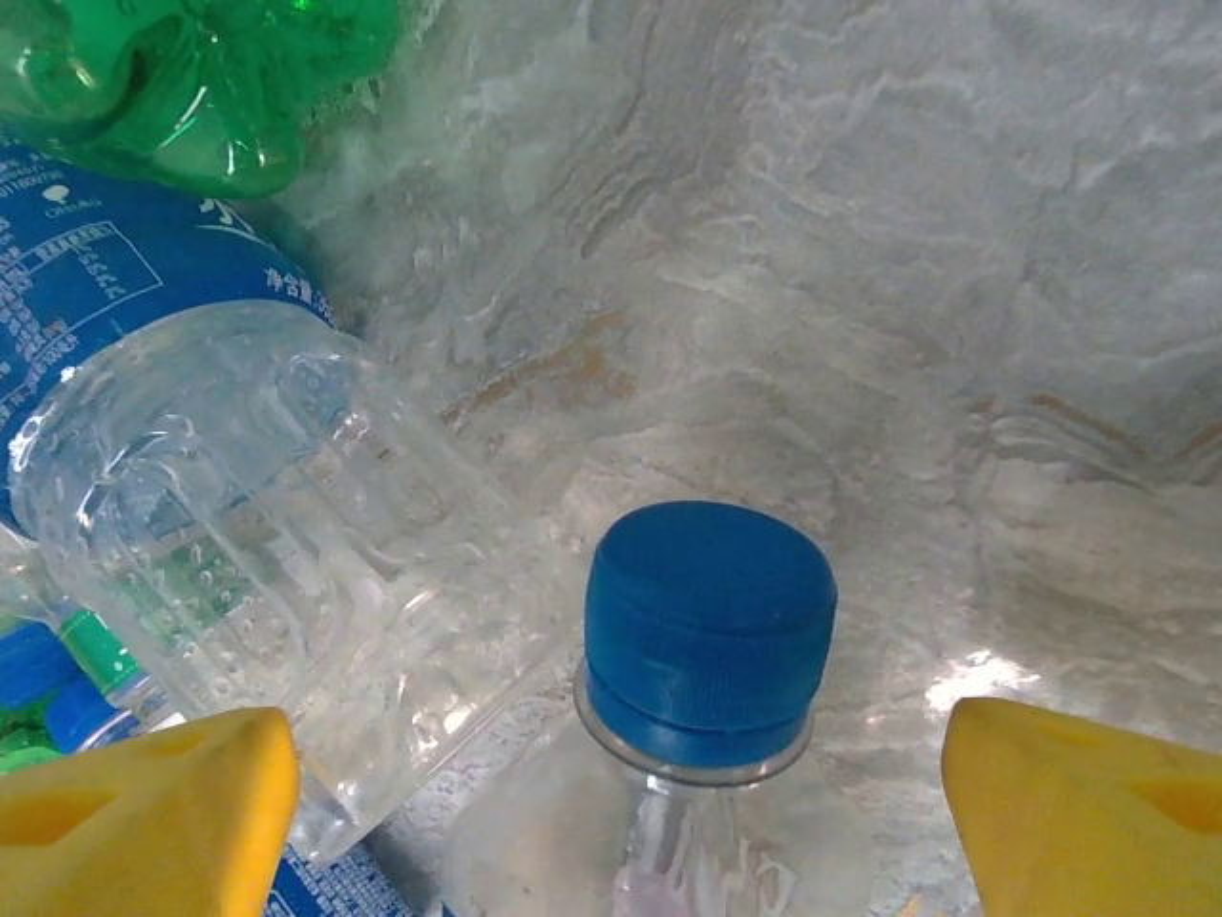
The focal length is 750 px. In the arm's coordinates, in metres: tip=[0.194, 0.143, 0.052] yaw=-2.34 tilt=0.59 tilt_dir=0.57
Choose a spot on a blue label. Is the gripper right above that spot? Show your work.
Blue label: at (104, 256)
Going straight down, the gripper lands at: (740, 616)
Offset right in the picture ≈ -0.084 m
Offset up in the picture ≈ 0.059 m
Picture right, in the arm's axes = (cos(yaw), sin(yaw)) = (cos(-2.34), sin(-2.34)) = (-0.696, -0.718)
Picture up, in the arm's axes = (-sin(yaw), cos(yaw)) = (0.718, -0.696)
Move = offset right · picture right + offset up · picture up = -0.084 · (-0.696, -0.718) + 0.059 · (0.718, -0.696) = (0.101, 0.019) m
Target = tip + move = (0.194, 0.143) + (0.101, 0.019) = (0.295, 0.162) m
Length of the move = √(0.101² + 0.019²) = 0.103 m
Lined up (within 0.02 m)? 0.103 ≥ 0.02, so no
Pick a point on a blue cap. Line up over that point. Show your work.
Blue cap: at (35, 663)
Going straight down, the gripper lands at: (740, 616)
Offset right in the picture ≈ -0.185 m
Offset up in the picture ≈ -0.049 m
Picture right, in the arm's axes = (cos(yaw), sin(yaw)) = (cos(-2.34), sin(-2.34)) = (-0.696, -0.718)
Picture up, in the arm's axes = (-sin(yaw), cos(yaw)) = (0.718, -0.696)
Move = offset right · picture right + offset up · picture up = -0.185 · (-0.696, -0.718) + (-0.049) · (0.718, -0.696) = (0.094, 0.167) m
Target = tip + move = (0.194, 0.143) + (0.094, 0.167) = (0.288, 0.310) m
Length of the move = √(0.094² + 0.167²) = 0.192 m
Already lined up (within 0.02 m)? 0.192 ≥ 0.02, so no
